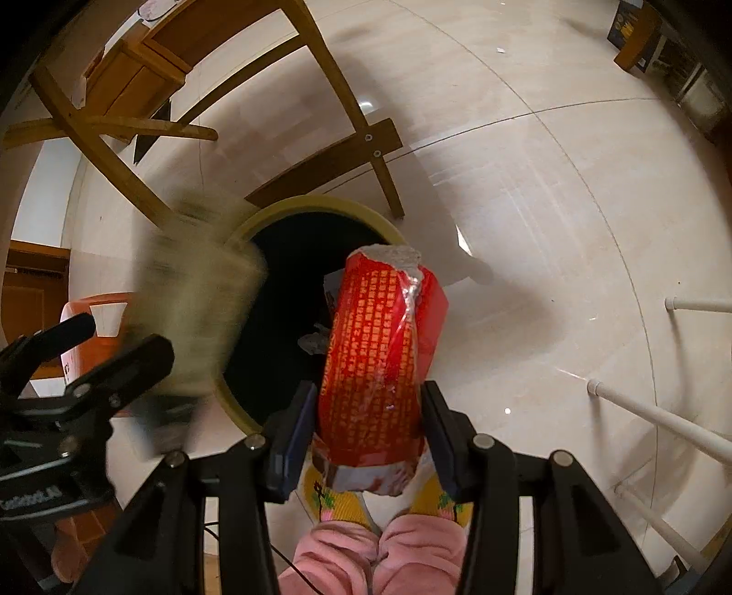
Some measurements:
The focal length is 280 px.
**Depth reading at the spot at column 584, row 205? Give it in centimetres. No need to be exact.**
About 36 centimeters

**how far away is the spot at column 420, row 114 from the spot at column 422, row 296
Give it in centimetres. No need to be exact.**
About 53 centimeters

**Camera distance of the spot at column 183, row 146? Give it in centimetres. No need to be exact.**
About 64 centimeters

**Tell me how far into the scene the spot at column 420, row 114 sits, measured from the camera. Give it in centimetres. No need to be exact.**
About 44 centimeters

